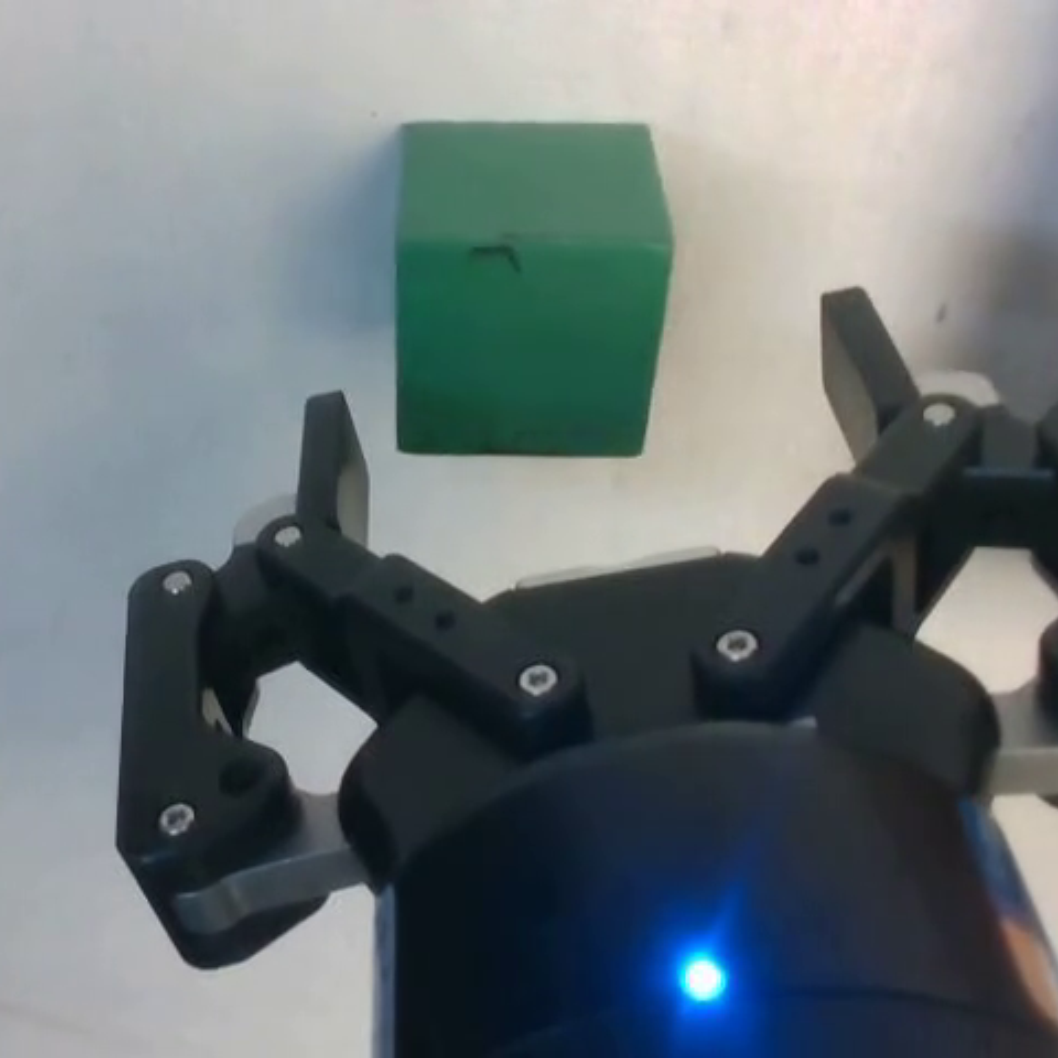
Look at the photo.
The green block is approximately 4.8 cm in width.
